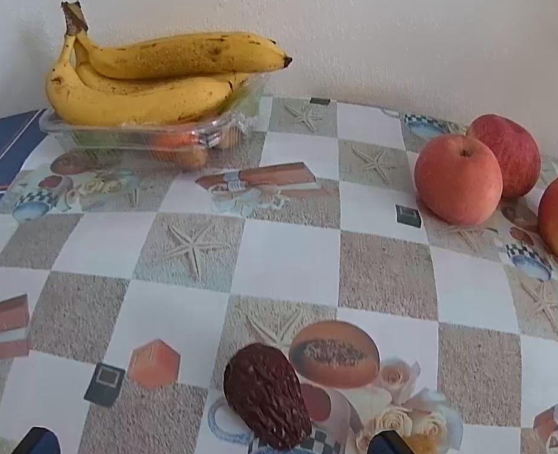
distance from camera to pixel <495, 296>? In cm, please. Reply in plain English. The distance between the camera and pixel <495, 296> comes out to 22.9 centimeters.
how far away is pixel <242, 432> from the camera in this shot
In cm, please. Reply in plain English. The range from the camera to pixel <242, 432> is 17.0 centimeters.
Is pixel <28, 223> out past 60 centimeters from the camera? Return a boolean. false
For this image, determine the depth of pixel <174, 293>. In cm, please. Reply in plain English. The distance between the camera and pixel <174, 293> comes out to 22.2 centimeters.
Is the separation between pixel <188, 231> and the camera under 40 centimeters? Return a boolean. true
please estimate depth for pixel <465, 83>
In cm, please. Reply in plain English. Along the camera's viewing axis, pixel <465, 83> is 34.3 centimeters out.
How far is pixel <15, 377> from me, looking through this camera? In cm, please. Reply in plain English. From where the picture was taken, pixel <15, 377> is about 17.5 centimeters away.
